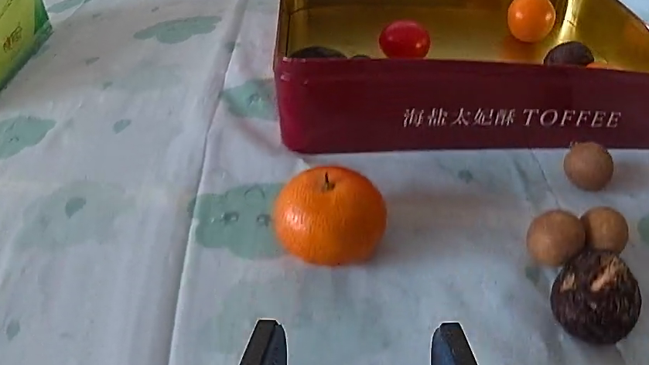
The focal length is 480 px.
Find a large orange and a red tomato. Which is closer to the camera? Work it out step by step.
Large orange: at (329, 218), depth ~ 16.8 cm
Red tomato: at (402, 40), depth ~ 26.9 cm
Comparison: 16.8 < 26.9
Closer: large orange
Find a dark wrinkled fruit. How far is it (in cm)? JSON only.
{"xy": [596, 295], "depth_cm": 15.4}
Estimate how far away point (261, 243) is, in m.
0.194
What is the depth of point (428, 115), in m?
0.219
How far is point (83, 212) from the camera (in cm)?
20.3
